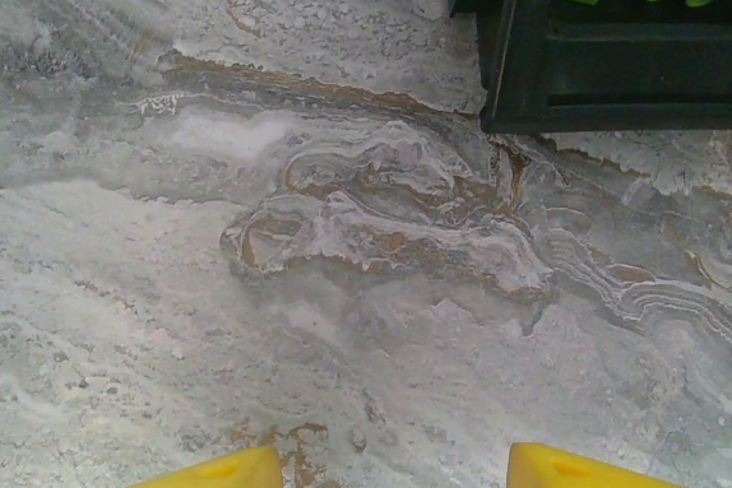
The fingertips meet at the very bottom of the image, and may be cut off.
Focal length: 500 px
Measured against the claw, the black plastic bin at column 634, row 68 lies right.
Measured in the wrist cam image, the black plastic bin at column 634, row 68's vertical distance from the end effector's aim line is 6.7 cm up.
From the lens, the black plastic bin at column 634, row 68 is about 13.3 cm away.
